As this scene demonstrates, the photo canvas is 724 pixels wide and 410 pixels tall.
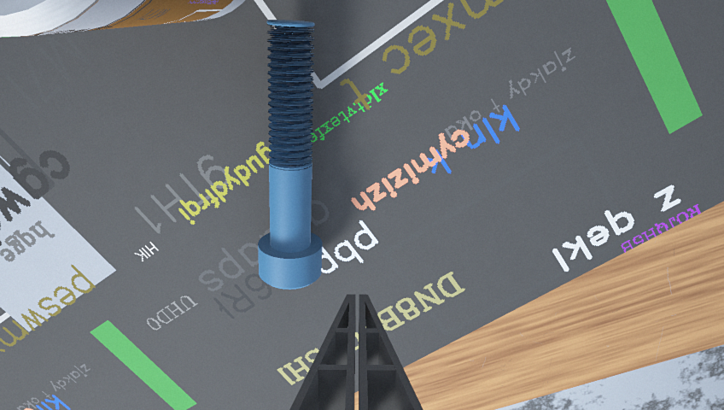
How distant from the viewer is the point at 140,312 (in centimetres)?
27.0

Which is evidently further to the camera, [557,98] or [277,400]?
[277,400]

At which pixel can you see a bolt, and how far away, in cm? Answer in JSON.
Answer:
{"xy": [290, 161], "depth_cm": 20.9}

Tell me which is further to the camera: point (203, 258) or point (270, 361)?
point (270, 361)

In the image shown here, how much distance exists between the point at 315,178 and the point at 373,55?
6.4cm

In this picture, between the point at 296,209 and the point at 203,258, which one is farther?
the point at 203,258

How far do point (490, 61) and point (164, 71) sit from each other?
14.7 centimetres

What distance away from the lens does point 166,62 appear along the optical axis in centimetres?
21.6

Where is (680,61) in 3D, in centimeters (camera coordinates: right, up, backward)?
(13.9, 6.2, -20.9)

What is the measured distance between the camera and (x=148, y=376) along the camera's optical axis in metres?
0.288

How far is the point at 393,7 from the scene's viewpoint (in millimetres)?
204

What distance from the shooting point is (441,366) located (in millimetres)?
278

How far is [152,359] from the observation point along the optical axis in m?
0.283

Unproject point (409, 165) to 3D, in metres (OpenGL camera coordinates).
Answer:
(0.023, 0.019, -0.231)

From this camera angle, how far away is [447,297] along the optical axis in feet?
0.850

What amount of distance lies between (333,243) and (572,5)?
0.154 m

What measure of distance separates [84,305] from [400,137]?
201 mm

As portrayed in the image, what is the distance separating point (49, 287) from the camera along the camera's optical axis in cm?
26.5
